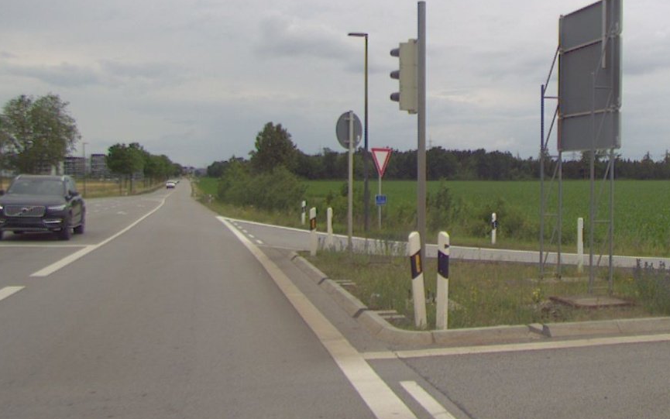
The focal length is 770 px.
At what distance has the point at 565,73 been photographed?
13143 millimetres

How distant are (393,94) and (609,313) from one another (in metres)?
4.13

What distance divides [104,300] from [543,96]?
767cm

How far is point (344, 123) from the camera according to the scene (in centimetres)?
1591

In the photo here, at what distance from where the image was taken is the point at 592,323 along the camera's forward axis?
7829mm

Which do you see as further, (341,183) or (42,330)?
(341,183)

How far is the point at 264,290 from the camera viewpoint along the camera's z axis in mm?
11163

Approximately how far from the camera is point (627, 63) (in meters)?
11.3

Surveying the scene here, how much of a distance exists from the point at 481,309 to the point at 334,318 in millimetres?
1797

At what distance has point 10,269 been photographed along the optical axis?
1378cm

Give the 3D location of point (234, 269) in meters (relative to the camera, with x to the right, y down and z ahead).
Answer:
(-1.75, 1.02, 14.15)

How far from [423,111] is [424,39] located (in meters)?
0.93

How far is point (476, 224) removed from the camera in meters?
26.9

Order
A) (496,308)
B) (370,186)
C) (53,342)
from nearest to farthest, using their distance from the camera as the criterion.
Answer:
(53,342), (496,308), (370,186)

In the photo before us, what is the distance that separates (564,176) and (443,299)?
481cm

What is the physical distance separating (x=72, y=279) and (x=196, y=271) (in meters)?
2.03

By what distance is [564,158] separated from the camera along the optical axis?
13.1 m

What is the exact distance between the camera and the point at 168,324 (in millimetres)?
8407

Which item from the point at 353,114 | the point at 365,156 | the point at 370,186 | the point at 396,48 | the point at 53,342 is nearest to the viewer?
the point at 53,342

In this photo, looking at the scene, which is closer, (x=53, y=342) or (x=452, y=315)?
(x=53, y=342)

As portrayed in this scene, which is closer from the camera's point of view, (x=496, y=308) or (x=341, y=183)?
(x=496, y=308)

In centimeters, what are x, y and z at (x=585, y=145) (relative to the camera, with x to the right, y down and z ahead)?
(419, -103, 1246)

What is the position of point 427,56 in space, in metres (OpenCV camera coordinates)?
(1.26, -1.98, 10.22)
